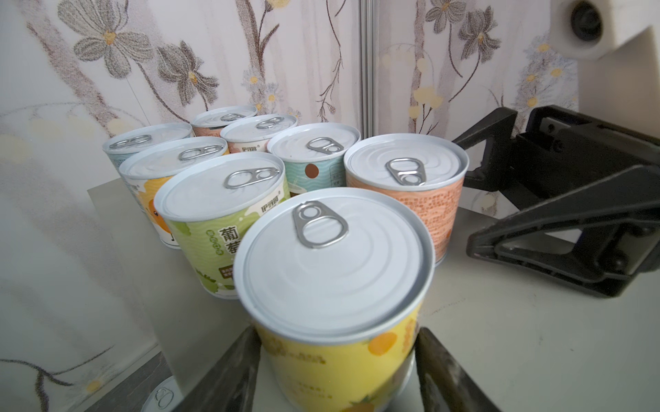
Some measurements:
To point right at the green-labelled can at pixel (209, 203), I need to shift seven centimetres to the left and three centimetres up.
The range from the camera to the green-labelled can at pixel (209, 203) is twelve centimetres.
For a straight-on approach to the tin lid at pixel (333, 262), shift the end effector zero centimetres to the left and three centimetres up.
